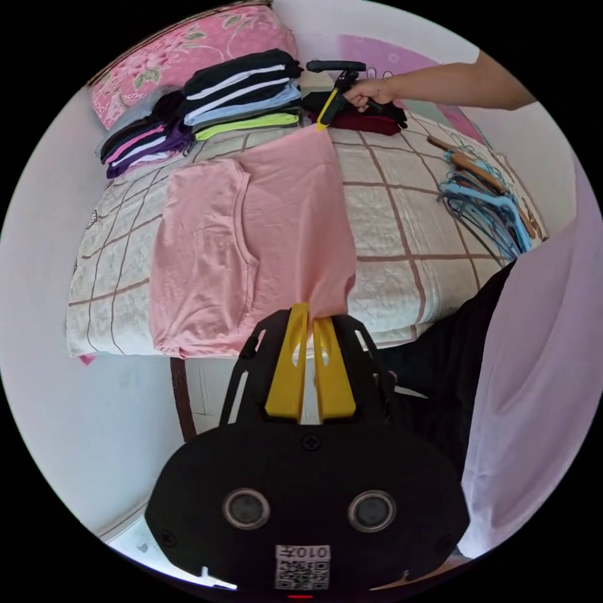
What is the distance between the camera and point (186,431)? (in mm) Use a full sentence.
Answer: The distance between the lens and point (186,431) is 1000 millimeters.
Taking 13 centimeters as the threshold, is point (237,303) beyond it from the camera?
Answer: Yes.
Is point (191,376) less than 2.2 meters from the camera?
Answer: Yes.
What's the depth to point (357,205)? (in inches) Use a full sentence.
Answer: Point (357,205) lies at roughly 13.7 inches from the camera.
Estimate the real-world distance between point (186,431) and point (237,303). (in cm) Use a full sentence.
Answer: Point (237,303) lies at a distance from point (186,431) of about 143.3 centimeters.
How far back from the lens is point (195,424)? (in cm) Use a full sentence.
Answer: Point (195,424) appears at a camera distance of 108.0 centimeters.
